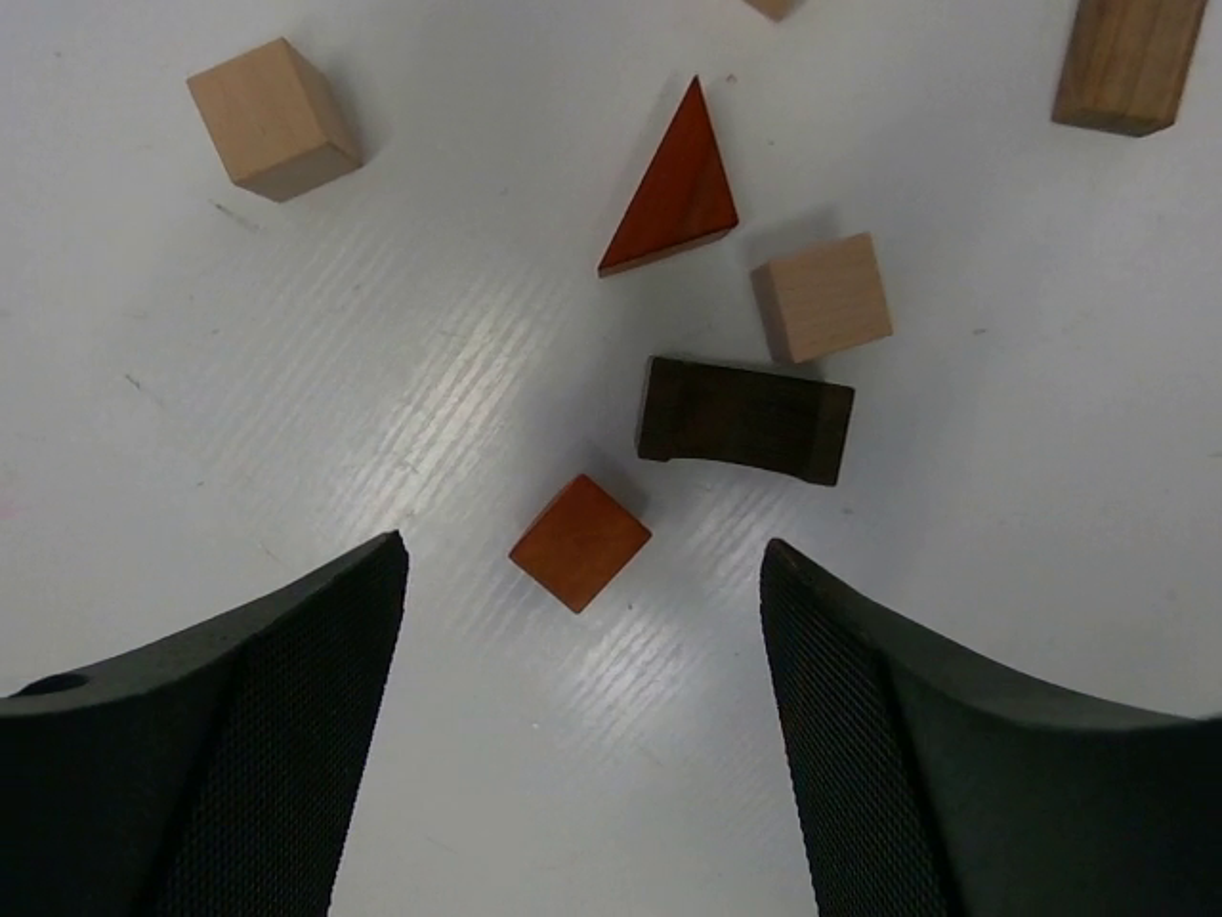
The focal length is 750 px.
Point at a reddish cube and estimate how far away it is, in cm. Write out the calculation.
Pixel: (577, 545)
Edges: (542, 585), (617, 501)
Apparent span = √((617 - 542)² + (585 - 501)²) = 113 px
Real span ≈ 3.6 cm
Distance from the camera = focal length · real span / apparent span = 750 · 3.6 / 113 = 23.9 cm
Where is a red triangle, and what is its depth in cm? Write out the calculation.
Pixel: (673, 186)
Edges: (644, 174), (737, 221)
Apparent span = √((737 - 644)² + (221 - 174)²) = 104 px
Real span ≈ 2.9 cm
Distance from the camera = focal length · real span / apparent span = 750 · 2.9 / 104 = 20.9 cm
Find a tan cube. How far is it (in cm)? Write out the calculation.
Pixel: (821, 298)
Edges: (760, 318), (881, 282)
Apparent span = √((881 - 760)² + (318 - 282)²) = 126 px
Real span ≈ 3.6 cm
Distance from the camera = focal length · real span / apparent span = 750 · 3.6 / 126 = 21.4 cm
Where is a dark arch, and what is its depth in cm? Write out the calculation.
Pixel: (745, 419)
Edges: (642, 405), (846, 435)
Apparent span = √((846 - 642)² + (435 - 405)²) = 206 px
Real span ≈ 6.0 cm
Distance from the camera = focal length · real span / apparent span = 750 · 6.0 / 206 = 21.8 cm
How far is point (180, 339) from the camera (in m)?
0.241
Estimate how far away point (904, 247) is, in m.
0.236
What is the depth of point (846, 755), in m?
0.093
